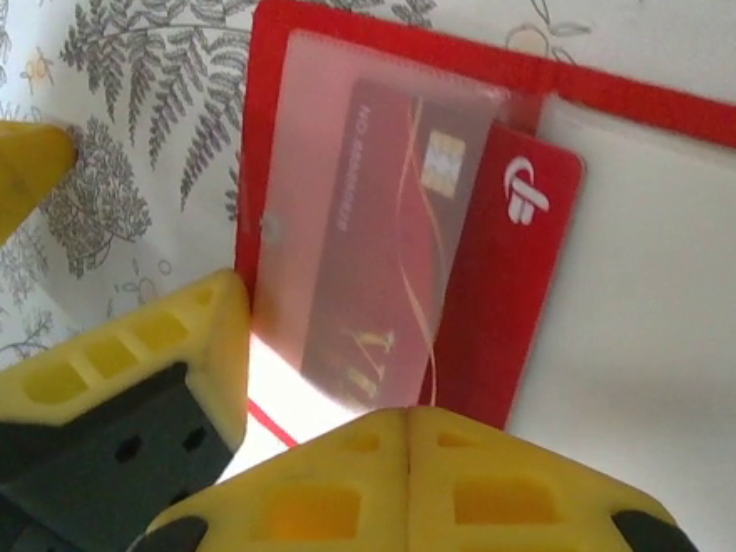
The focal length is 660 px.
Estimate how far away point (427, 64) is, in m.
0.13
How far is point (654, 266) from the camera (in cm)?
10.8
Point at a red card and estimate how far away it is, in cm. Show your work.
Position in the image: (526, 188)
Opposite edges: (456, 262), (546, 290)
Size in the image = √((546 − 456)² + (290 − 262)²) = 94 px
Real size ≈ 1.8 cm
Depth = focal length × real size / size in the image = 660 × 1.8 / 94 = 12.6 cm
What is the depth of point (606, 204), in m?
0.11
